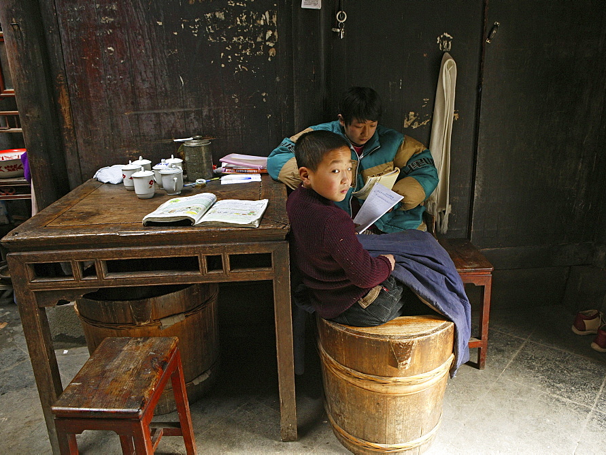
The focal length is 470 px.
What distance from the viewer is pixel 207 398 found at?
263 centimetres

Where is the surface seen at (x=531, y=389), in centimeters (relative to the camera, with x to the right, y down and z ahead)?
(129, 91, 259)

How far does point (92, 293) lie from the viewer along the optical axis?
2353 millimetres

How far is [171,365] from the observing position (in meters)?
1.89

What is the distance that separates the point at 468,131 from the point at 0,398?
3273mm

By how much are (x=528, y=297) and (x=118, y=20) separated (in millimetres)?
3364

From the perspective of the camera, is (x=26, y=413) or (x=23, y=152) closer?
(x=26, y=413)

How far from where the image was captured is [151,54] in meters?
2.83

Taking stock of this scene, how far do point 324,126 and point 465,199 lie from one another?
121cm

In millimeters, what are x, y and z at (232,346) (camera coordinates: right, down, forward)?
(-464, 788, 3110)

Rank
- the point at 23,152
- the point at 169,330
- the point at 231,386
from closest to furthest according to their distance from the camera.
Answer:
the point at 169,330, the point at 231,386, the point at 23,152

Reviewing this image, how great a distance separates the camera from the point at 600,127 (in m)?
3.18

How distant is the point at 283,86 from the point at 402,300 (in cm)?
157

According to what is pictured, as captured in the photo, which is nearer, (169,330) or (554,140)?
(169,330)

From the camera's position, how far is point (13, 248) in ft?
6.26

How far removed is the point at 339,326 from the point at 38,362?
1327mm

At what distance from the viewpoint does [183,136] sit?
2988 millimetres

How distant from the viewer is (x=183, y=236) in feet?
6.27

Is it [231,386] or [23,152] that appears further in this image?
[23,152]

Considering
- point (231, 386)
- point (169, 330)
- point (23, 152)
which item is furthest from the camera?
point (23, 152)

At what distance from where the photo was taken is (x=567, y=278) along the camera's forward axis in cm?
348

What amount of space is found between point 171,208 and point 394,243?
108cm

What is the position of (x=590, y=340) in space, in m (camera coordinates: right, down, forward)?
(1.90, 0.75, 3.02)
